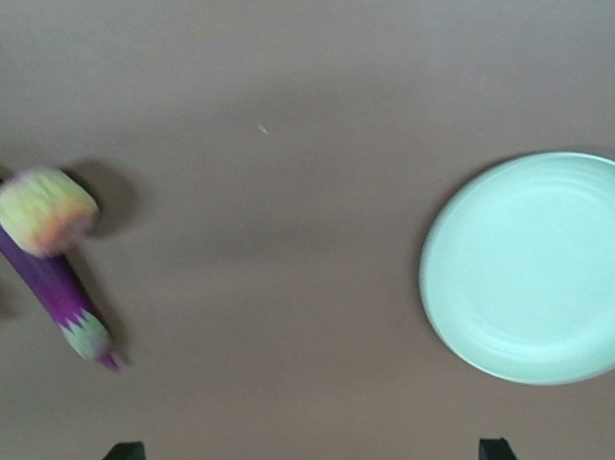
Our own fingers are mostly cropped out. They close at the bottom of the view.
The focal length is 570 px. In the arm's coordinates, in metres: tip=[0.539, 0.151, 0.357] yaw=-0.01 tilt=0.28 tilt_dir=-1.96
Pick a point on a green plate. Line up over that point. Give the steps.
Green plate: pixel (554, 267)
Spot straight below the gripper: (376, 164)
Error right in the picture ≈ 0.163 m
Error up in the picture ≈ -0.091 m
Picture right, in the arm's axes = (cos(yaw), sin(yaw)) = (cos(-0.01), sin(-0.01)) = (1.000, -0.010)
Picture up, in the arm's axes = (-sin(yaw), cos(yaw)) = (0.010, 1.000)
Move = error right × picture right + error up × picture up = 0.163 × (1.000, -0.010) + (-0.091) × (0.010, 1.000) = (0.162, -0.093) m
Goal = tip + move = (0.539, 0.151) + (0.162, -0.093) = (0.701, 0.058) m
Length of the move = √(0.162² + (-0.093)²) = 0.187 m
Lined up before moving (within 0.02 m)? 0.187 ≥ 0.02, so no
